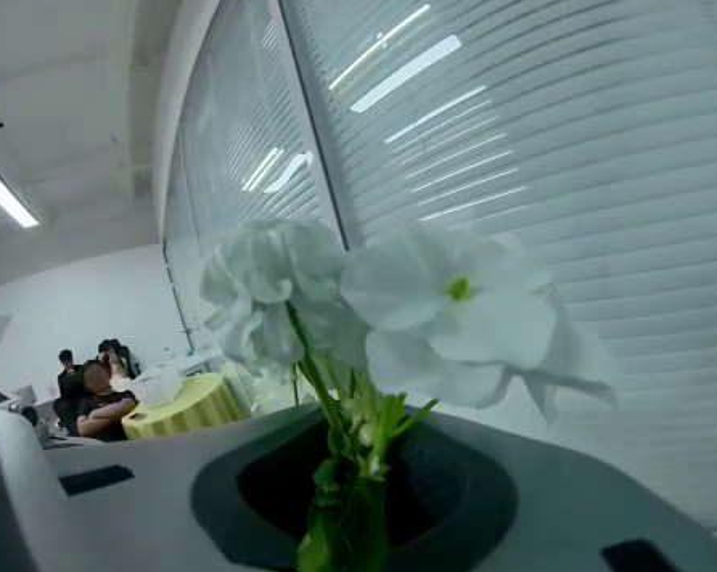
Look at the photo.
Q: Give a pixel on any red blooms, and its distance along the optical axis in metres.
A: not visible
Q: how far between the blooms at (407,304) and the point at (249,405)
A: 1.58 metres
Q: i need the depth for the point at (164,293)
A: 3.00 metres
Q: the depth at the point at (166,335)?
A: 2.91 metres
